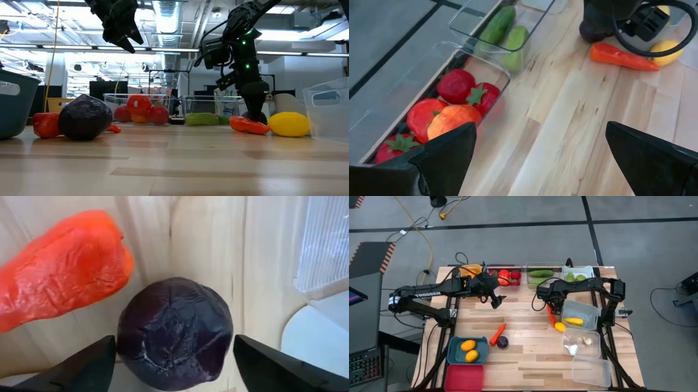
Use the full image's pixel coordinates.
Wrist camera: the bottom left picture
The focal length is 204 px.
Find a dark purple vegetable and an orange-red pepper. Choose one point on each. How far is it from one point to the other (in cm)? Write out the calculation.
Dark purple vegetable: at (176, 332), depth ~ 9.3 cm
Orange-red pepper: at (34, 277), depth ~ 8.2 cm
Offset across the image ~ 6.3 cm
Depth offset = 9.3 - 8.2 = 1.1 cm
Straight-line distance = sqrt(offset across the image**2 + depth offset**2) = sqrt(6.3**2 + 1.1**2) = 6.4 cm
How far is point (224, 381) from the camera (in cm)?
19.9
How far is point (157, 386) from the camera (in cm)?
10.0
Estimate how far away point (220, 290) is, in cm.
14.7
